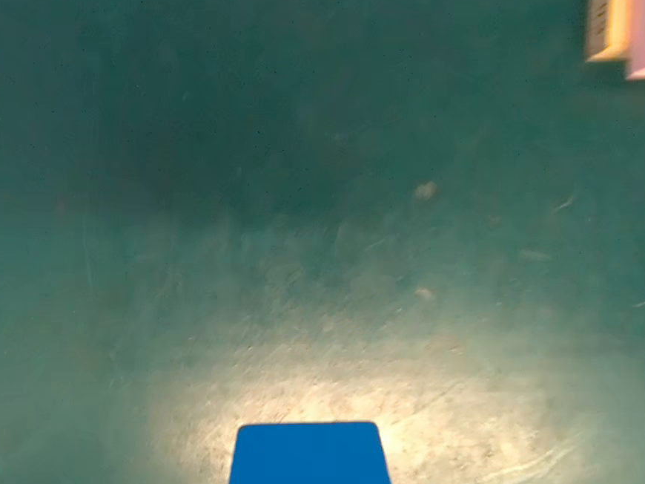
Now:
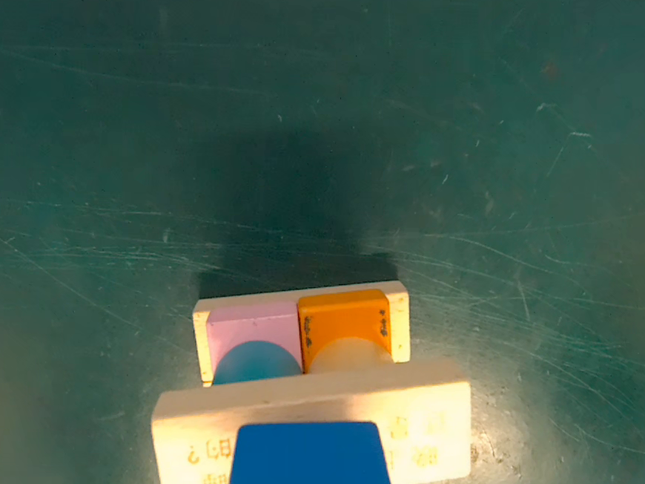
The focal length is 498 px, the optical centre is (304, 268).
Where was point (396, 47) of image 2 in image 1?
out of view
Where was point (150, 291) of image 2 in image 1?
out of view
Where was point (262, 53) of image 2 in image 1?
out of view
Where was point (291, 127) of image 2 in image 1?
out of view
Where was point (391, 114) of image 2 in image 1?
out of view
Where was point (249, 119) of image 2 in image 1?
out of view
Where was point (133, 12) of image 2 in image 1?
out of view
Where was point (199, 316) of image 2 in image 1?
out of view
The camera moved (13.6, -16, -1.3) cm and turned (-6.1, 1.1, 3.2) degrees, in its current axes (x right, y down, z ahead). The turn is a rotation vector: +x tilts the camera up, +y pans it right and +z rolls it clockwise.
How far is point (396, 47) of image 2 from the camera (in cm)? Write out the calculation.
Match in image 1: out of view, so can't triangulate
Depth by eye: about 17.0 cm
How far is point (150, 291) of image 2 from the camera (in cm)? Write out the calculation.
Match in image 1: out of view, so can't triangulate
Depth by eye: about 18.8 cm
